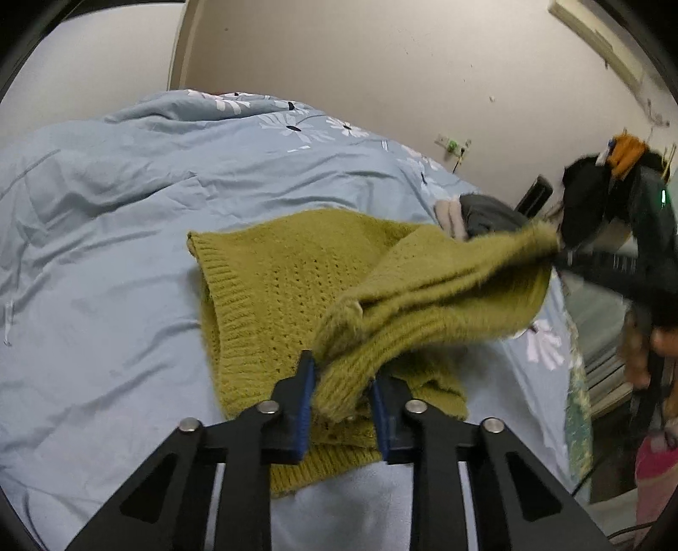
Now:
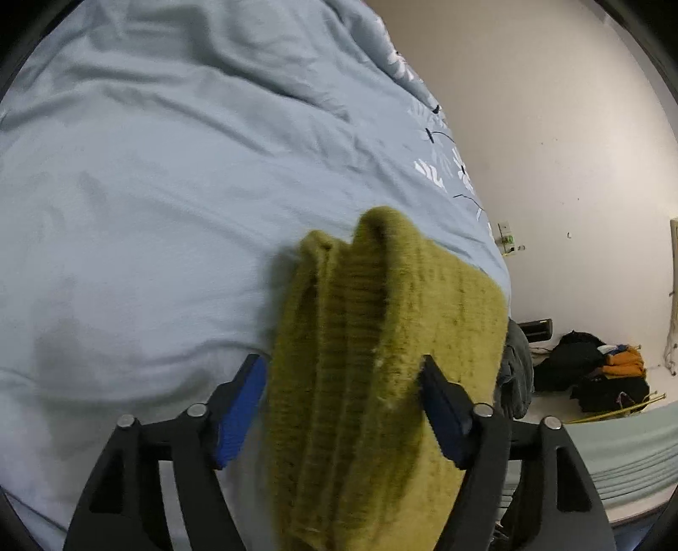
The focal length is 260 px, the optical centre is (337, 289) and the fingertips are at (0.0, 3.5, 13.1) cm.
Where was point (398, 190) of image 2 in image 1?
[247, 183]
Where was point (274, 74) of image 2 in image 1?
[134, 190]
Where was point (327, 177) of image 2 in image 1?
[198, 214]
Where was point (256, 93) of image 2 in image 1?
[131, 207]
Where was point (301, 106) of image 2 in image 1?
[159, 192]
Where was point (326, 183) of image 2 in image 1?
[199, 217]
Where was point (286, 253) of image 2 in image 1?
[192, 269]
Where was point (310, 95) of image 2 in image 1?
[161, 183]
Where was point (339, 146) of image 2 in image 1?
[191, 194]
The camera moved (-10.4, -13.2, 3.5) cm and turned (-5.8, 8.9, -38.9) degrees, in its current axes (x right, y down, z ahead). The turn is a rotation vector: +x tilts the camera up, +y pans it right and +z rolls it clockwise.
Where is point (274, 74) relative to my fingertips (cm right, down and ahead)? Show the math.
In image 1: (134, 190)
Lens distortion: too large to triangulate
Depth ≈ 16.6 cm
Right of the camera ≈ -5.6 cm
Down from the camera ≈ -19.1 cm
Offset = (right, down, depth) − fingertips = (-5.6, -19.1, 16.6) − (0.0, 3.5, 13.1) = (-5.6, -22.6, 3.5) cm
Between the fingers? no
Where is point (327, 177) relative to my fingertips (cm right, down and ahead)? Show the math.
In image 1: (198, 214)
Lens distortion: too large to triangulate
Depth ≈ 22.0 cm
Right of the camera ≈ -0.9 cm
Down from the camera ≈ -10.2 cm
Offset = (right, down, depth) − fingertips = (-0.9, -10.2, 22.0) − (0.0, 3.5, 13.1) = (-0.9, -13.7, 8.9) cm
Between the fingers? no
